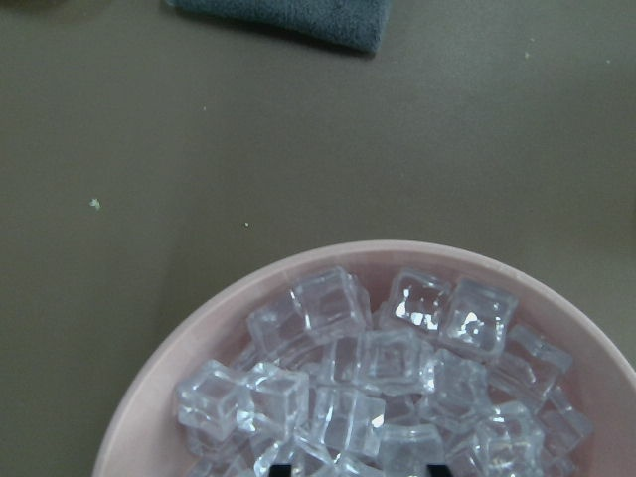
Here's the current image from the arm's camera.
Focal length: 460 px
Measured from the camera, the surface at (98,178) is 25.4 centimetres away.
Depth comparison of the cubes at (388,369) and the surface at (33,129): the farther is the surface at (33,129).
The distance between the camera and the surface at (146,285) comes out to 25.1 centimetres.
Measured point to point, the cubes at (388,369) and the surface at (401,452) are 3.6 centimetres apart.
